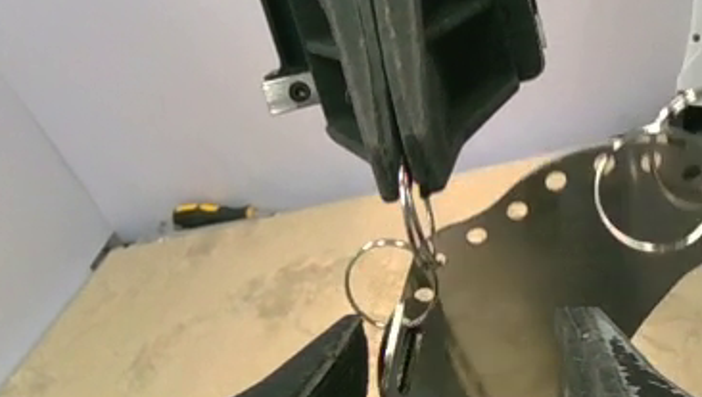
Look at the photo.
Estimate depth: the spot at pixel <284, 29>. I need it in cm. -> 23.5cm
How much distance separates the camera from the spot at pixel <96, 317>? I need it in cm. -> 95.2cm
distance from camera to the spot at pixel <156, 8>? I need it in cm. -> 92.3cm
